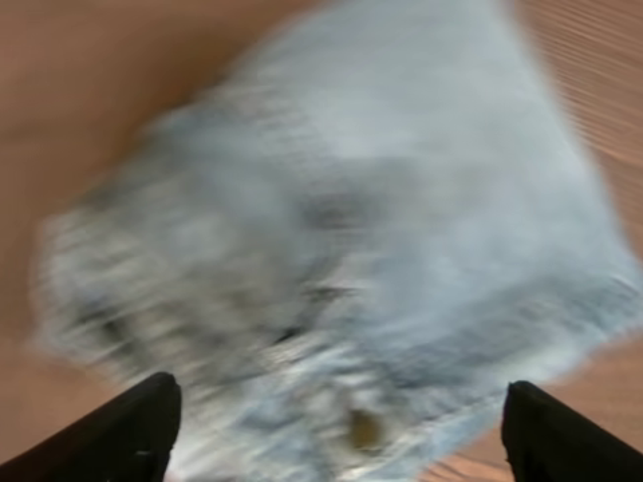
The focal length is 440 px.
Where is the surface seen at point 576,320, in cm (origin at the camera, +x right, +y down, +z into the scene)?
(16.3, 5.1, 26.8)

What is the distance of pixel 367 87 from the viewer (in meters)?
0.24

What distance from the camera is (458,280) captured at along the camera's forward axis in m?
0.26

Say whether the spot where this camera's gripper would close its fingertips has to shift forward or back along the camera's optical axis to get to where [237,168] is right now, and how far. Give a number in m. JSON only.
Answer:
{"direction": "forward", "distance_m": 0.134}

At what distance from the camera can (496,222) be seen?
25.7 cm

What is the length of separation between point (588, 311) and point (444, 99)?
0.16 m

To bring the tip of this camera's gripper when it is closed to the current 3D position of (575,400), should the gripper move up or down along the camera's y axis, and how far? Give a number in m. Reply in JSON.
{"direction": "down", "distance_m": 0.072}

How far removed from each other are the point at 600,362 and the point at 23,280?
0.35 metres

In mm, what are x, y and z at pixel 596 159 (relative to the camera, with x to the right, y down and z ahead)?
(167, -49, 254)

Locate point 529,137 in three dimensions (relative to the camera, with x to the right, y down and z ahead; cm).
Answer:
(12.3, -6.1, 25.0)

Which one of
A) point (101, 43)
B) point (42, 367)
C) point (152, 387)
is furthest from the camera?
point (42, 367)

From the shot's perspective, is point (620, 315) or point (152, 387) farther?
point (620, 315)

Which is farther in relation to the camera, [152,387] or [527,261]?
[527,261]

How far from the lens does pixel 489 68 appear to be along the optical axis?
24.4cm

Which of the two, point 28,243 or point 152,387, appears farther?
point 28,243

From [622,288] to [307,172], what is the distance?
0.21 meters

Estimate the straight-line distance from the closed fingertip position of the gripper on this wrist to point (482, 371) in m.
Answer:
0.21

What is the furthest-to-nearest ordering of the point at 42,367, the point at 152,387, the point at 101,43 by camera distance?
the point at 42,367
the point at 101,43
the point at 152,387

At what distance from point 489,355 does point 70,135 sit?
27.5 cm

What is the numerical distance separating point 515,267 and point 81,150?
0.849 ft

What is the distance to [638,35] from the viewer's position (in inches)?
9.61

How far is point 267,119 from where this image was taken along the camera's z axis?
24.4 centimetres

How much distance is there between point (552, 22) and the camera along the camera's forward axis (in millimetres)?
241

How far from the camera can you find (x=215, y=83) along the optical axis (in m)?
0.24

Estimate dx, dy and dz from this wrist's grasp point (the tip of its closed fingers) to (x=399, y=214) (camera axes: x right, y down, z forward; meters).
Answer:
(0.042, -0.049, 0.159)

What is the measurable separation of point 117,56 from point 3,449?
237 mm

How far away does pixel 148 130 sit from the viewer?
0.24m
